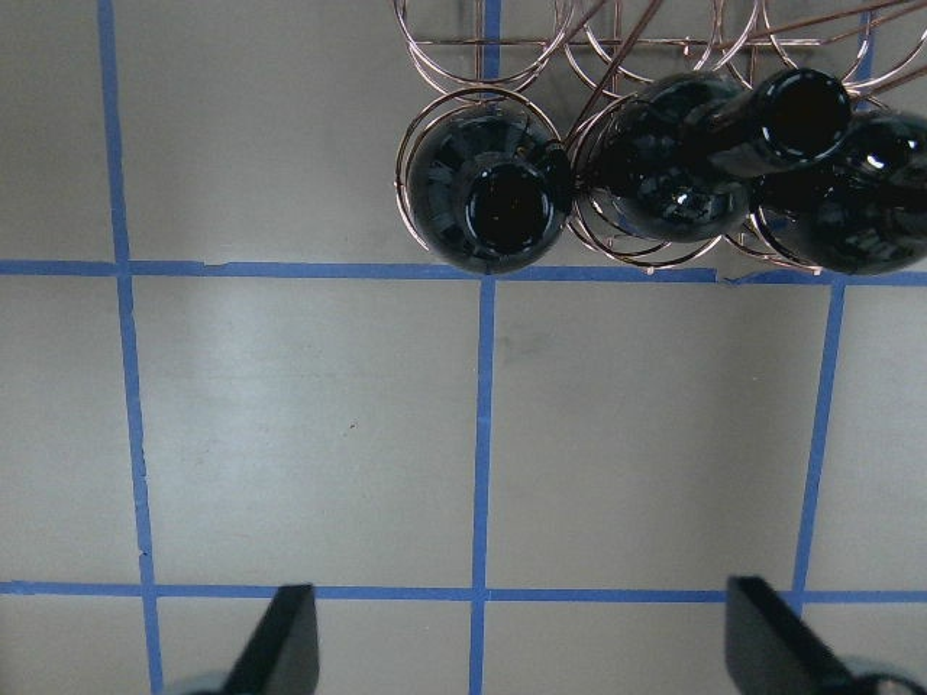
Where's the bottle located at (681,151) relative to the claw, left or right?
Right.
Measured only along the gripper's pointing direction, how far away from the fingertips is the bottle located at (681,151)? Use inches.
Around 4.3 in.
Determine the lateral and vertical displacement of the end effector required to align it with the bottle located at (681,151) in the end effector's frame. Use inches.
2.8 in to the right, 4.9 in up.
